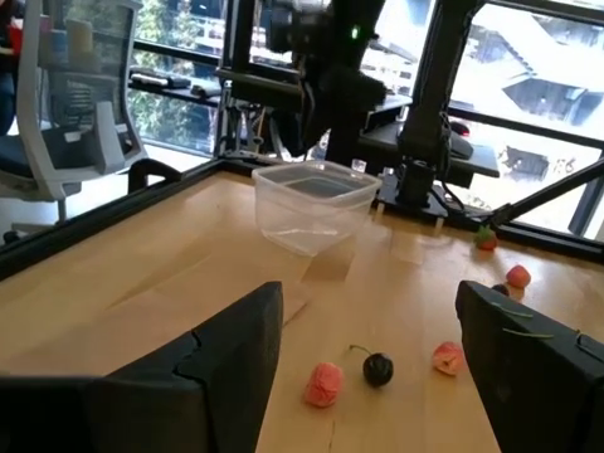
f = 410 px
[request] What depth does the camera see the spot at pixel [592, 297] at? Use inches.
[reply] 21.2 inches
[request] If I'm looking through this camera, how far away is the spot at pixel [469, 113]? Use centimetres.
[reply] 318.1 centimetres
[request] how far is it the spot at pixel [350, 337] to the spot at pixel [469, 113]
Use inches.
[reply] 128.2 inches
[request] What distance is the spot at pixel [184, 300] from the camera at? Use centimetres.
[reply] 37.0 centimetres
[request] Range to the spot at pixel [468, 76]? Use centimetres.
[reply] 309.9 centimetres
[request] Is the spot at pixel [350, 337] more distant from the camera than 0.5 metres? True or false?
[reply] false
